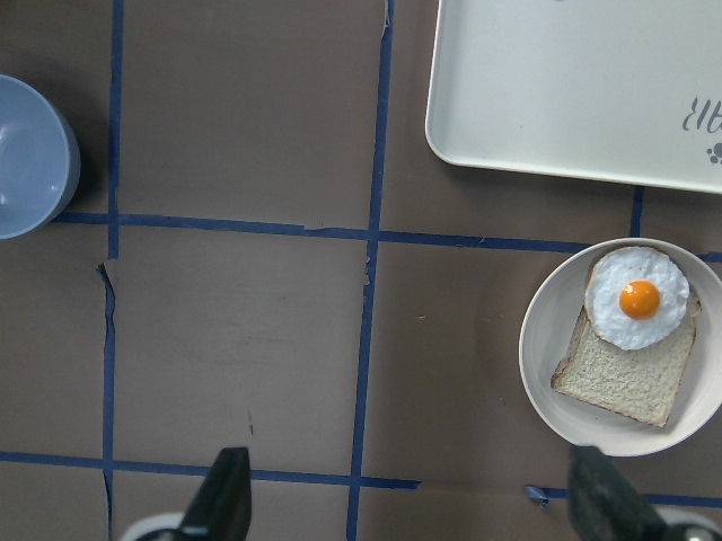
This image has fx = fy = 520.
end effector to the fried egg seen at (637, 290) axial: 291 mm
fingers to the plate seen at (582, 423) forward along the gripper's axis: 314 mm
fingertips to the bread seen at (633, 383): 390 mm
the plate seen at (582, 423) lateral offset relative to the gripper: right 191 mm
the fried egg seen at (637, 290) lateral offset relative to the gripper: right 223 mm
